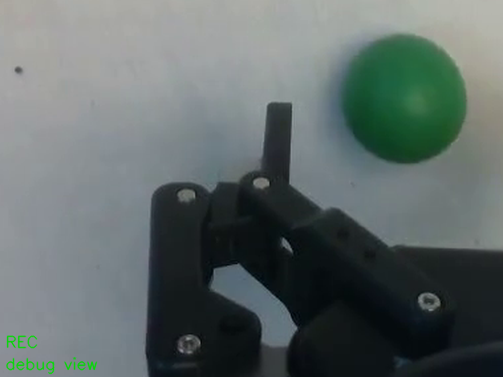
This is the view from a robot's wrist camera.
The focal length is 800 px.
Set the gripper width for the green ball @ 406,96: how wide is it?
4.1 centimeters
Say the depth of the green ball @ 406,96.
25.9 centimeters
